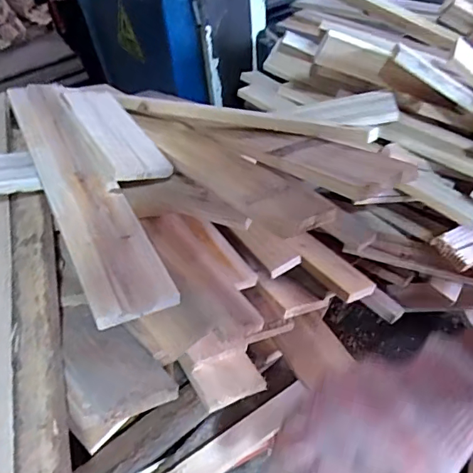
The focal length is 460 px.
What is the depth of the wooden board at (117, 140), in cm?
55.0
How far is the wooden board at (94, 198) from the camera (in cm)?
48.9
